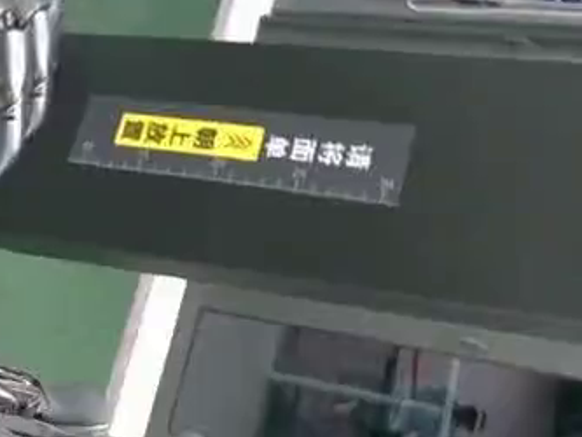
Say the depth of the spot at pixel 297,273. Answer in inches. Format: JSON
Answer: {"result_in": 16.0}
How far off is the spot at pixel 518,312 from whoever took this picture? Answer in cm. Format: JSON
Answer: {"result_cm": 38.2}
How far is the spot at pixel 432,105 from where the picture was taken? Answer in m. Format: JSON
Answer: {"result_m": 0.430}
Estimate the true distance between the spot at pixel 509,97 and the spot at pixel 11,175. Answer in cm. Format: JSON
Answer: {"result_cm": 29.3}
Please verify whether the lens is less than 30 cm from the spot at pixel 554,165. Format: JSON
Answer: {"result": false}
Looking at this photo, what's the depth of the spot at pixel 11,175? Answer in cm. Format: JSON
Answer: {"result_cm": 45.8}
